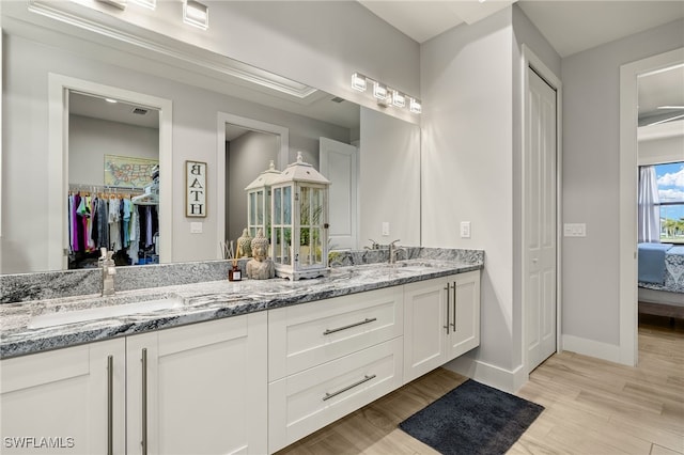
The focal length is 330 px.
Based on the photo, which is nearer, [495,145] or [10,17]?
[10,17]

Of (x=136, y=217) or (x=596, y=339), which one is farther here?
(x=596, y=339)

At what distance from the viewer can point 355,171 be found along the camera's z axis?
2.40m

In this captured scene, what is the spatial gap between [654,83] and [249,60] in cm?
484

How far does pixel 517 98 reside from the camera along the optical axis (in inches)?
91.7

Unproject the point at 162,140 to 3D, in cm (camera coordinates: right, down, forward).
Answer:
(-83, -41, 151)

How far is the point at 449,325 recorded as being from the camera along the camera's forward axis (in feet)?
7.02

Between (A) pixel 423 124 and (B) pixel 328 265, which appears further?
(A) pixel 423 124

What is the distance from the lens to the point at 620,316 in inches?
108

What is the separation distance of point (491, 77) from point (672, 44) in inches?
61.2

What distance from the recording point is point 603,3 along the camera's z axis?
233cm

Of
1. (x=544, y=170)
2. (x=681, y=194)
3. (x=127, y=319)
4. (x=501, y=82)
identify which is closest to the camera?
(x=127, y=319)

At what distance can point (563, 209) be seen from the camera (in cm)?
307

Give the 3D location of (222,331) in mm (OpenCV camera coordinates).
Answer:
(-428, 375, 1169)

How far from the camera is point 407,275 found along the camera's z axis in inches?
74.6

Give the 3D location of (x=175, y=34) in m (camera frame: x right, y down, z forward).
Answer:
(-0.78, -0.91, 1.53)

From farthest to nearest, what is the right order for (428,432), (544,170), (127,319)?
(544,170), (428,432), (127,319)

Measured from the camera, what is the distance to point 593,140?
114 inches

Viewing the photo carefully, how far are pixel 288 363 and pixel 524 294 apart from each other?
1866 mm

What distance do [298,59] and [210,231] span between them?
3.87 feet

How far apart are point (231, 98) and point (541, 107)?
8.22 ft

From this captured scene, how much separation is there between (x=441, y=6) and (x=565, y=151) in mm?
1779

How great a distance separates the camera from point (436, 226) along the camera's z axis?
2705 mm
